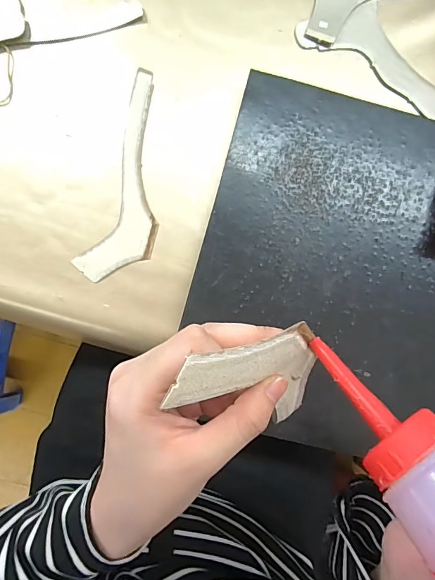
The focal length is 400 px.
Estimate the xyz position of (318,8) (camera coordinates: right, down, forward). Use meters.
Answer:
(0.091, -0.254, 0.356)

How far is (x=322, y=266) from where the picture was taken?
1.115 ft

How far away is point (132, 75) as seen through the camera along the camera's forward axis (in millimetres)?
359

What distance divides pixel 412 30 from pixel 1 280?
438 mm

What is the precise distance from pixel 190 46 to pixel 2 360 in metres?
0.853

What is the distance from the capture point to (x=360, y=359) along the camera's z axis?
13.35 inches

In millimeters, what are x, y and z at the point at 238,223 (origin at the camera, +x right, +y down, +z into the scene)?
(19, -57, 339)

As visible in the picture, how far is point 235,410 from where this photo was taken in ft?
0.604

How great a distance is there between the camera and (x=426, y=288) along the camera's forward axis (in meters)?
0.340

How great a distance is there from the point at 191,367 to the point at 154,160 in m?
0.258

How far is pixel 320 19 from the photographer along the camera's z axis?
35.6 cm

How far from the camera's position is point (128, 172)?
1.182ft

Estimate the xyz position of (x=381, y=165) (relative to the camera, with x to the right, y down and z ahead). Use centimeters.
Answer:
(14.3, -10.8, 33.9)

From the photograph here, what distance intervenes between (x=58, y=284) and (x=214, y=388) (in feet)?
0.800

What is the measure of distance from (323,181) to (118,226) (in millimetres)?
186

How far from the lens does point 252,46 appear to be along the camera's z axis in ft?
1.175

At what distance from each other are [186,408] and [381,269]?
21.7 centimetres

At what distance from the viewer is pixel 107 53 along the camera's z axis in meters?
0.361
